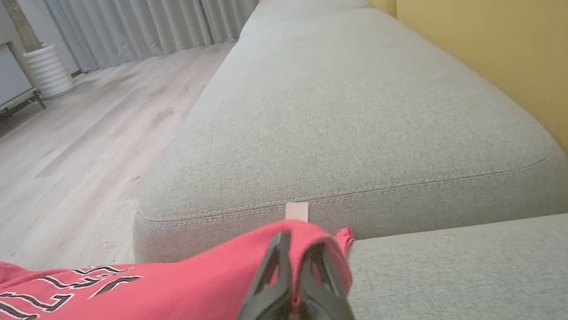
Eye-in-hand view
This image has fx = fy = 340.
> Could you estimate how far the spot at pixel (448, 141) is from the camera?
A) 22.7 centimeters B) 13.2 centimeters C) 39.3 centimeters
C
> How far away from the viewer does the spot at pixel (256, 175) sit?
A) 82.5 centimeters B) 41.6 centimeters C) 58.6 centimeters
B
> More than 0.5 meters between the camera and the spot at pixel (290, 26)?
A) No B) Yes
B
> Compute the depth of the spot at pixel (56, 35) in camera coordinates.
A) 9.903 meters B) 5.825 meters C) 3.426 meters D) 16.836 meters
C
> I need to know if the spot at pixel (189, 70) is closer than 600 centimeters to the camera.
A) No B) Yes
B
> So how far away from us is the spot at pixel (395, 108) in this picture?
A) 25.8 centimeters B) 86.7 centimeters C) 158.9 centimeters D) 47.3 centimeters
D
